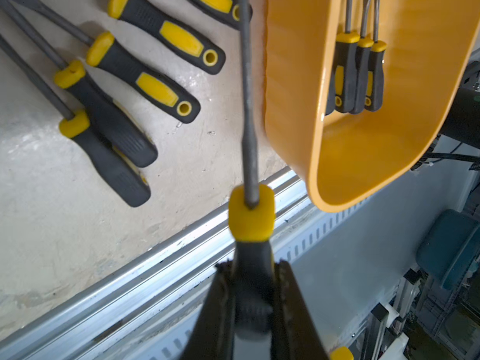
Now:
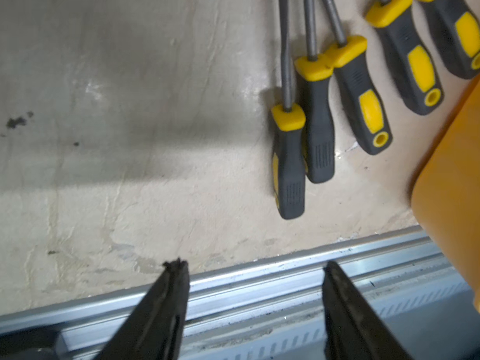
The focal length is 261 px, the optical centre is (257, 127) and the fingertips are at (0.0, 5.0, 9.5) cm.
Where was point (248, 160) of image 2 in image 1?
[76, 171]
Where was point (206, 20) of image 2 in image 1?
out of view
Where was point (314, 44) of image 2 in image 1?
[56, 54]
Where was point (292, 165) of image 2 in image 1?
[104, 161]
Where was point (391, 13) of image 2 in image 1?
[116, 3]
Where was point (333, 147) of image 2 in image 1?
[143, 131]
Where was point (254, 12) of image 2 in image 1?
out of view
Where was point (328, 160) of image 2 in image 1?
[138, 144]
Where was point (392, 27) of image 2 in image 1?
[129, 13]
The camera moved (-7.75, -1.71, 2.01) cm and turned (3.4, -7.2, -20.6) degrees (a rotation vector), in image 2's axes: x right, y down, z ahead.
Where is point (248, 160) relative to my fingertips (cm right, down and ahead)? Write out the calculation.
Same point in image 1: (76, 171)
Lens distortion: small
With the camera's turn undone = (76, 171) rotated by (-3.4, 7.2, 20.6) degrees = (114, 126)
Shift in x = 114 - 248 = -134 px
Pixels from centre = 114 - 257 = -143 px
Depth = (focal length * move right - pixels from centre * move ahead) / shift = (261 * (-7.75) - (-143) * 2.01) / (-134) = (-2022.75 - (-287.43)) / (-134) = -1735.32 / (-134) = 13.0 cm
Right of the camera = (x - centre x) * depth / focal length = (248 - 257) * 13.0 / 261 = -0.4 cm
Down from the camera = (y - centre y) * depth / focal length = (160 - 127) * 13.0 / 261 = 1.6 cm
Offset = (right, down, depth) - fingertips = (-0.4, 1.6, 13.0) - (0.0, 5.0, 9.5) = (-0.4, -3.4, 3.5) cm
If I closed now, would that point be between the fingertips? no
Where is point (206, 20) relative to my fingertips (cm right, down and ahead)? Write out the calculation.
Same point in image 1: out of view, so can't triangulate
Depth ~ 9.3 cm
Right of the camera ~ -1.8 cm
Down from the camera ~ -3.6 cm
Offset = (right, down, depth) - fingertips = (-1.8, -3.6, 9.3) - (0.0, 5.0, 9.5) = (-1.8, -8.6, -0.2) cm
If I closed now, would that point be between the fingertips? no
